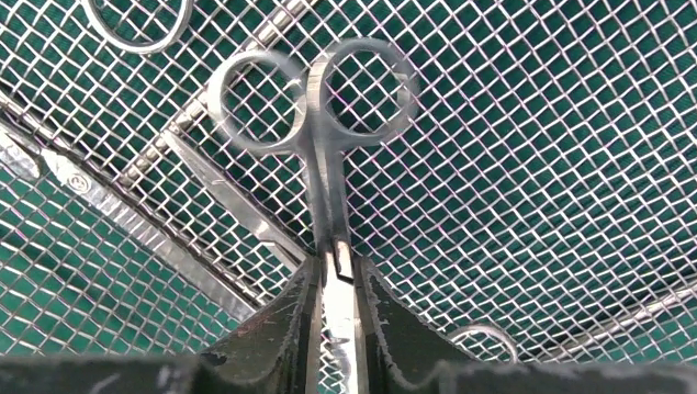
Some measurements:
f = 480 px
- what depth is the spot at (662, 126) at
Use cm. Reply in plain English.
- Roughly 12.9 cm.
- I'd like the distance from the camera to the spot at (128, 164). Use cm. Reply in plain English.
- 14.2 cm or so.
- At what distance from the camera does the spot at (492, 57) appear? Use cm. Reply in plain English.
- 12.3 cm or so.
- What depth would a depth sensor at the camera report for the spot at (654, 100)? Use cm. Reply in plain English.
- The camera is 12.7 cm from the spot at (654, 100).
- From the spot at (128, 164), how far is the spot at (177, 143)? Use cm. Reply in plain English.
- roughly 1.7 cm
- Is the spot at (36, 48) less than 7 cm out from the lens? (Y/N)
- N.
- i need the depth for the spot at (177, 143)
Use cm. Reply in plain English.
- Roughly 13.8 cm.
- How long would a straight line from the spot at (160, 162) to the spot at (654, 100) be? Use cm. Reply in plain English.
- Best guess: 14.1 cm.
